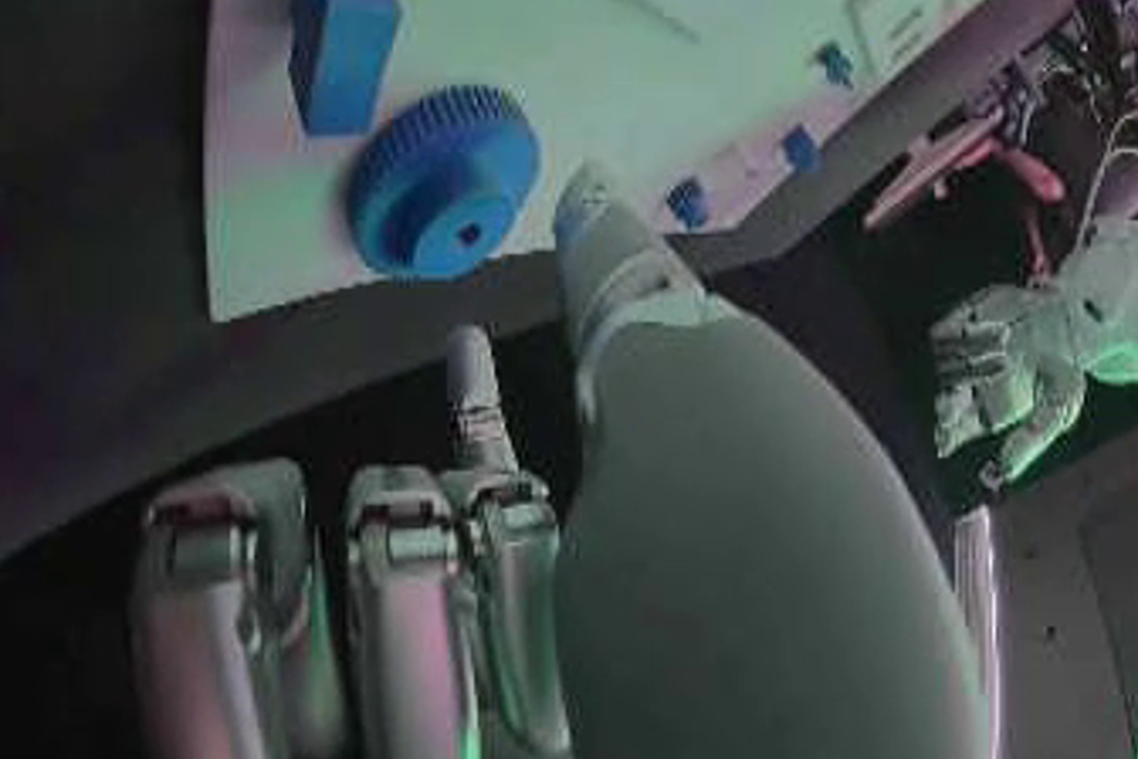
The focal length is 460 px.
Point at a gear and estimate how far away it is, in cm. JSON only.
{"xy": [445, 181], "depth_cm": 11.0}
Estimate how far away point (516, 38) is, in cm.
10.1
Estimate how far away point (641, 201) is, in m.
0.240
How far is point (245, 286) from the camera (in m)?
0.111
